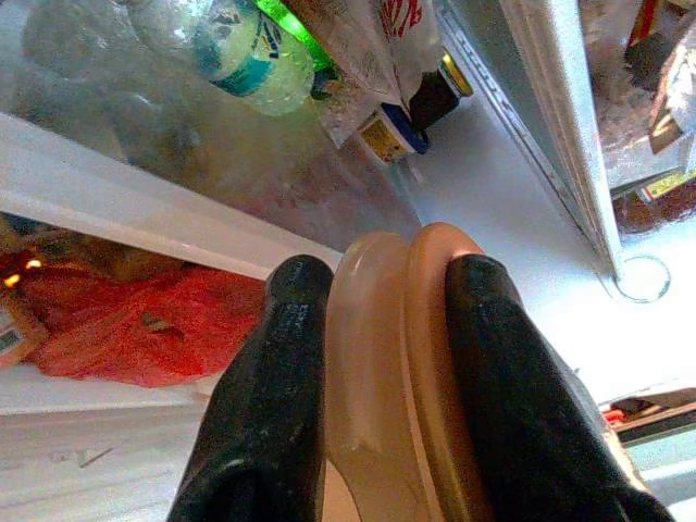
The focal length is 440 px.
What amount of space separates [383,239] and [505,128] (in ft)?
1.598

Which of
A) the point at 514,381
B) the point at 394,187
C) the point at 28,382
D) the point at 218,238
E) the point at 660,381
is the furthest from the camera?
the point at 394,187

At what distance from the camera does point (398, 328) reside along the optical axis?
83mm

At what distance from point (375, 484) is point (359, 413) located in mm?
12

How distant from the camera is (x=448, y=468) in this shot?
63 mm

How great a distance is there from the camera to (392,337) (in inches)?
3.25

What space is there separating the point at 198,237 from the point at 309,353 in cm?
14.6

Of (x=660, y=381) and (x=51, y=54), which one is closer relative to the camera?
(x=51, y=54)

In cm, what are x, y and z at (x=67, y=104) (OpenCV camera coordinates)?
(-13.7, -7.4, 21.3)

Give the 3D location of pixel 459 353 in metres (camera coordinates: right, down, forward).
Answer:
(0.018, 0.016, 0.073)

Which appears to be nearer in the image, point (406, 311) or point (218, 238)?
point (406, 311)

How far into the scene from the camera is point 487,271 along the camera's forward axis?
0.288ft

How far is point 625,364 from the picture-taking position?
42.6cm

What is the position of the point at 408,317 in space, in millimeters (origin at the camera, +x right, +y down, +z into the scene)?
(10, 11, 79)

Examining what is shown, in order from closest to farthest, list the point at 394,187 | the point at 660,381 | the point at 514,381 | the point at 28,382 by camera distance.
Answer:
the point at 514,381 → the point at 28,382 → the point at 660,381 → the point at 394,187

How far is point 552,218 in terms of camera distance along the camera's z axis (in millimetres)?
487

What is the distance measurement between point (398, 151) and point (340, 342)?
49.5 cm

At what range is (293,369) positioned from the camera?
0.064 metres

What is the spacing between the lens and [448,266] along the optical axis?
0.095 metres

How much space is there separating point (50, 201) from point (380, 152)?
448 mm

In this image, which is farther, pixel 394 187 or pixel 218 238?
pixel 394 187

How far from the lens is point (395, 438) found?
0.238 ft
